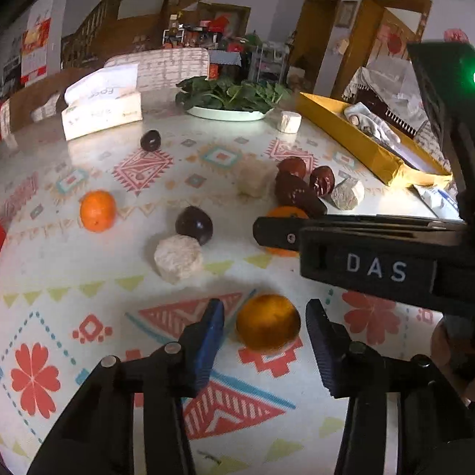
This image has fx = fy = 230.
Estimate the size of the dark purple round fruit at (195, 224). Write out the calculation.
True span ≈ 2.5 cm
Edge pixels: (178, 215), (212, 233)
Span in pixels = sqrt((212 - 178)^2 + (233 - 215)^2) = 38 px
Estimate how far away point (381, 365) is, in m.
0.06
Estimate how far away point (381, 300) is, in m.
0.15
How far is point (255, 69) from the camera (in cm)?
281.7
